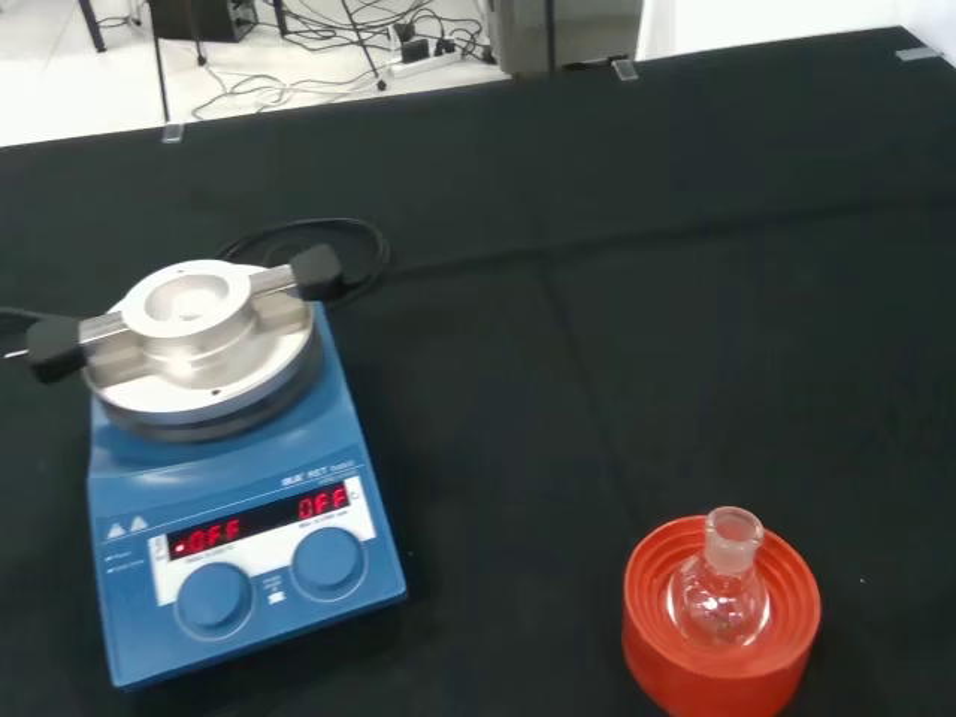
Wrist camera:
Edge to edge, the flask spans 4.2 centimetres.
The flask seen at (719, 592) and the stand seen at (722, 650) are 3.0 centimetres apart.
